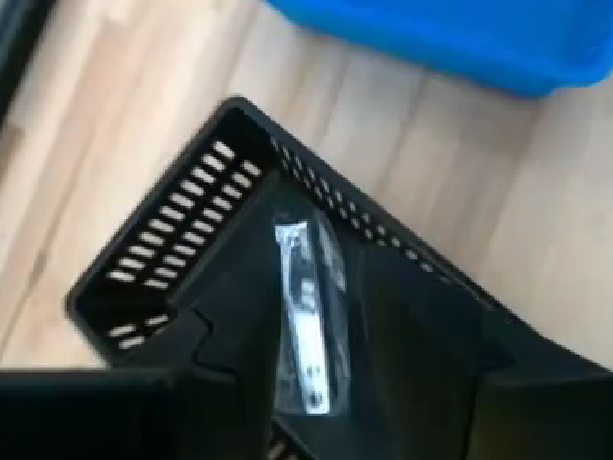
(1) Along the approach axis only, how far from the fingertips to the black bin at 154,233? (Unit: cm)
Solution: 10.3
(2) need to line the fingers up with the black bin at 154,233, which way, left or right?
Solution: left
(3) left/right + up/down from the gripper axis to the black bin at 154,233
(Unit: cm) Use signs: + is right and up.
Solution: (-6.0, -4.2)
